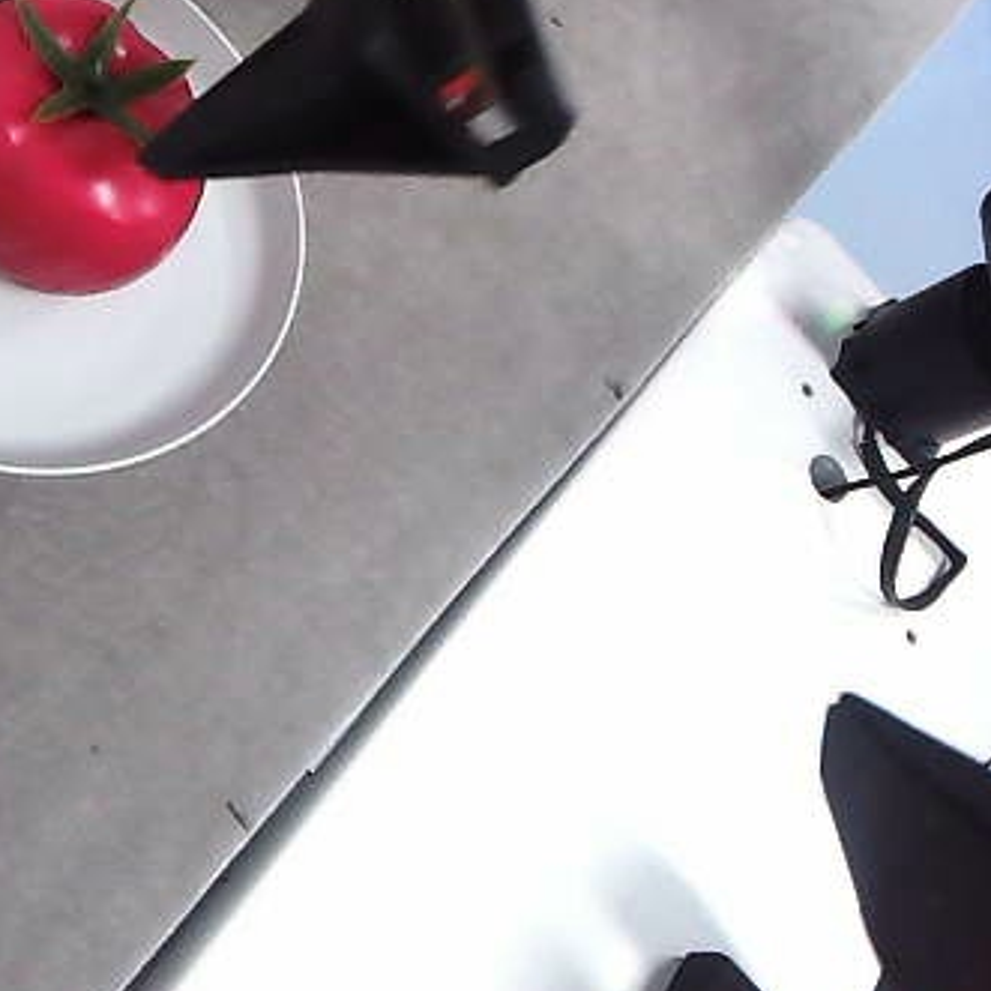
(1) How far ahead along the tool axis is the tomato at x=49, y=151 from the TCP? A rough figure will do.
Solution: 26 centimeters
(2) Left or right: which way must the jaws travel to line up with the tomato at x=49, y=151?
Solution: left
